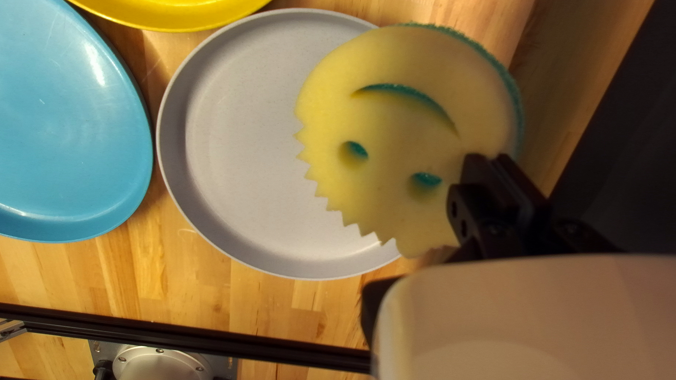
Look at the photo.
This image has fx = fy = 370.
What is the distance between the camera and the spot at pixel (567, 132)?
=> 12.7 inches.
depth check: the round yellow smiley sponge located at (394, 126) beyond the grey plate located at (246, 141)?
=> Nope.
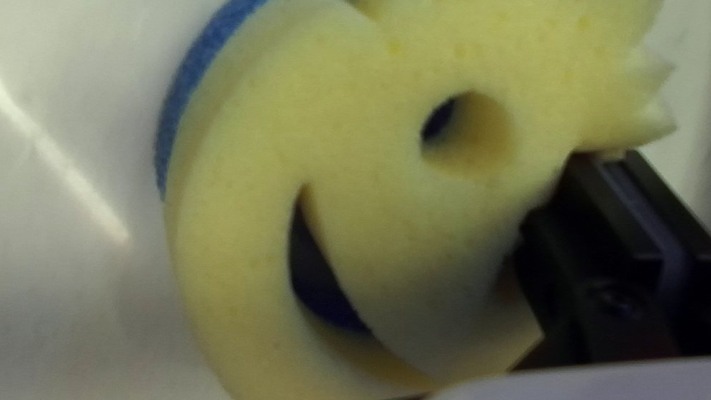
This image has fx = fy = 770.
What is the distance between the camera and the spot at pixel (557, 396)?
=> 3.1 inches.
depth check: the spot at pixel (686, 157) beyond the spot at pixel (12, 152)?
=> Yep.
